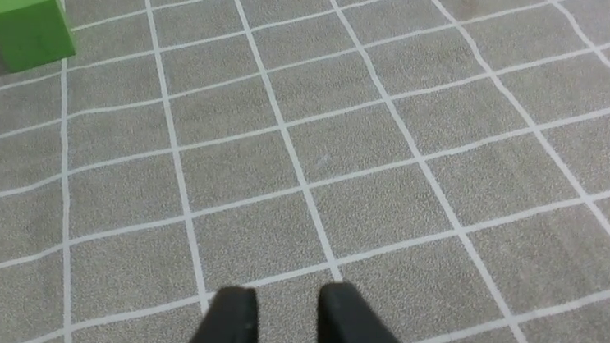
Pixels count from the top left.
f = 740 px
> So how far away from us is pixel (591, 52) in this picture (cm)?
Roughly 34.8 centimetres from the viewpoint.
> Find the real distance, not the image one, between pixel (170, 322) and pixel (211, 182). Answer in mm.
I'd say 69 millimetres.
